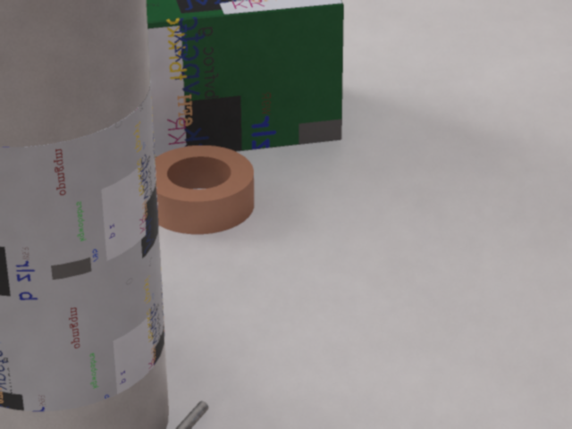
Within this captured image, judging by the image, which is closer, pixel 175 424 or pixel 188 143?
pixel 175 424

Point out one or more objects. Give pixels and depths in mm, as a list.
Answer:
- box [245, 72]: 818 mm

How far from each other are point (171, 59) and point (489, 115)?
0.186 m

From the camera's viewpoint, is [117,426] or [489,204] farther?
[489,204]

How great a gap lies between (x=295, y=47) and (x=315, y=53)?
1.1cm

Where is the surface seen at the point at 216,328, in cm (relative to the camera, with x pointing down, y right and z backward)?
(5.1, -3.1, -70.9)

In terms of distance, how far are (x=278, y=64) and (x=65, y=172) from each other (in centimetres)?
29.0

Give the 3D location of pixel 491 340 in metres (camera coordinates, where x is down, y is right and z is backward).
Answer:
(0.056, 0.091, -0.701)

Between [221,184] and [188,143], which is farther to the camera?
[188,143]

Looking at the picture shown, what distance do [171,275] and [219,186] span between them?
0.188ft

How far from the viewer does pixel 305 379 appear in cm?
67.8

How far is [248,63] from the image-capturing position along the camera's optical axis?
0.815 m

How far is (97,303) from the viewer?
0.580 metres

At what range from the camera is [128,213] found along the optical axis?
0.572 m

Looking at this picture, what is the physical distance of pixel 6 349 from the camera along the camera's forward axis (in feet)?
1.914

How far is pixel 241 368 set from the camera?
684mm

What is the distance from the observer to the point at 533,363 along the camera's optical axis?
2.253 ft

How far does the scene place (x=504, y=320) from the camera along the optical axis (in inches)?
28.08
